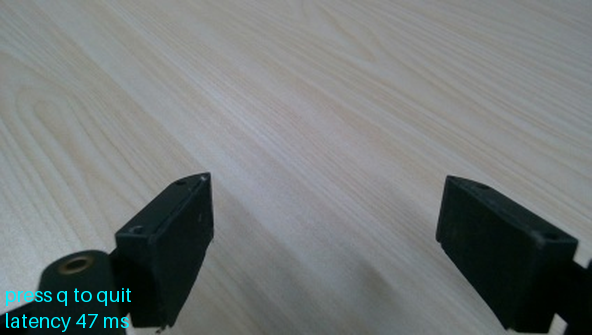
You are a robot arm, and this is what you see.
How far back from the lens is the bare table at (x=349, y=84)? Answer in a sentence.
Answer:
The bare table at (x=349, y=84) appears at a camera distance of 7.3 in.
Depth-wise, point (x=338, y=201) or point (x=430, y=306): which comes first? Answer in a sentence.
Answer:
For point (x=338, y=201) versus point (x=430, y=306), closer to the camera is point (x=430, y=306).
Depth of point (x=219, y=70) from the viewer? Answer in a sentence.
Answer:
From the viewpoint of this photo, point (x=219, y=70) is 7.0 in away.
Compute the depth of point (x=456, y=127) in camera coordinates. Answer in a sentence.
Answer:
The camera depth at point (x=456, y=127) is 6.8 in.
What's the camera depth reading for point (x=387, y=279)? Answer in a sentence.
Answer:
Measured from the camera, point (x=387, y=279) is 4.8 in away.
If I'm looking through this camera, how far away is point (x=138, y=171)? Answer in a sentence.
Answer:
The camera is separated from point (x=138, y=171) by 5.4 in.
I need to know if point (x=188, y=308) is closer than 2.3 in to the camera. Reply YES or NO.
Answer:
NO
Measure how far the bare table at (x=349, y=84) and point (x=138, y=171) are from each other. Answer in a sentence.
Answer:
Point (x=138, y=171) lies at a distance from the bare table at (x=349, y=84) of about 5.0 in.
